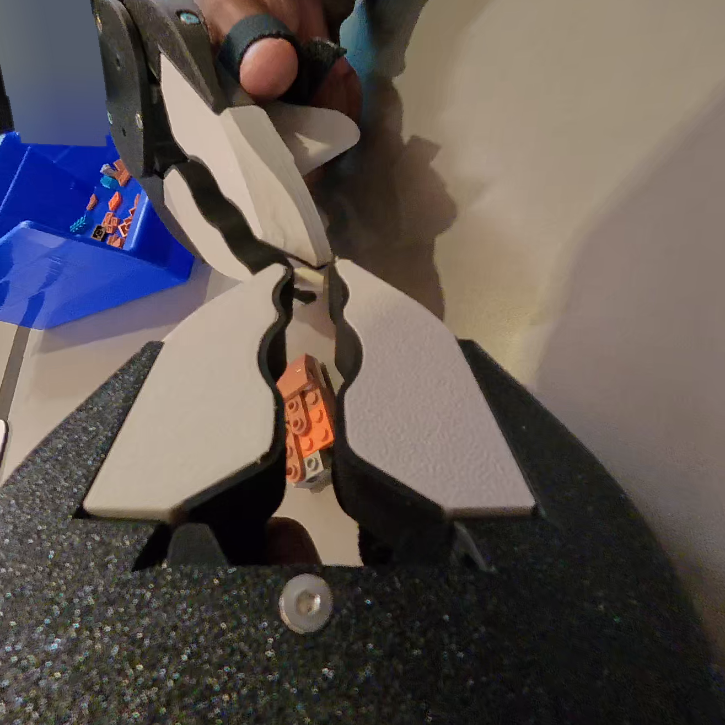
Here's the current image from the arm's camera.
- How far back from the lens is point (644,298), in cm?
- Point (644,298) sits about 13.7 cm away.
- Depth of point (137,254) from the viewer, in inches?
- Roughly 9.4 in from the viewpoint.
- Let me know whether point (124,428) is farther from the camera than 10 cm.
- no
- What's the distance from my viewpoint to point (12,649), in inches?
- That's 1.9 in.
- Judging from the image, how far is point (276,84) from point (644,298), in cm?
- They're about 13.7 cm apart.
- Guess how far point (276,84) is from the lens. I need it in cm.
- About 14.4 cm from the camera.
